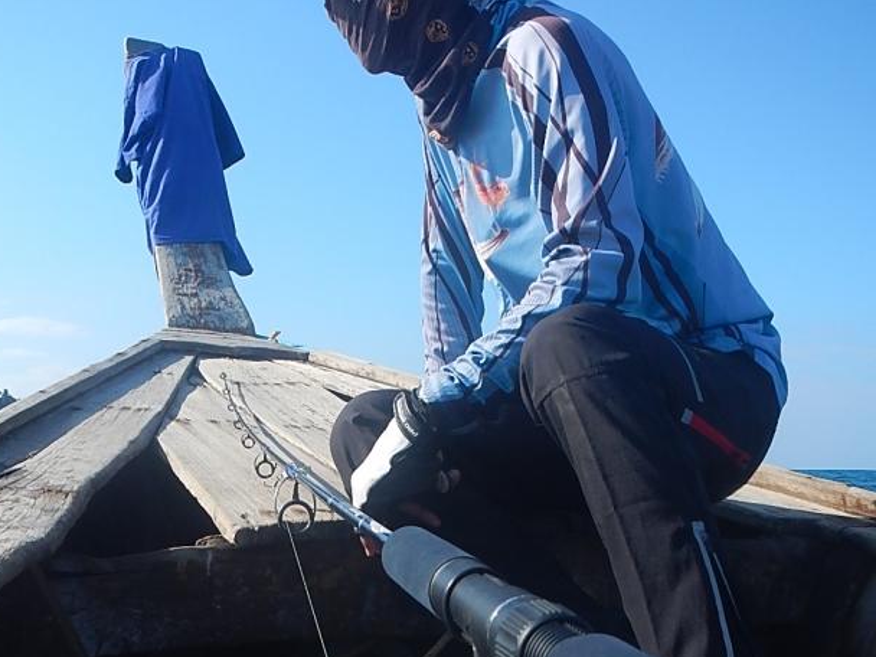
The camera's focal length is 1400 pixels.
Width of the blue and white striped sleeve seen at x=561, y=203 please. about 0.15 m
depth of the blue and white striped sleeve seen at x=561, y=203 about 1.60 m
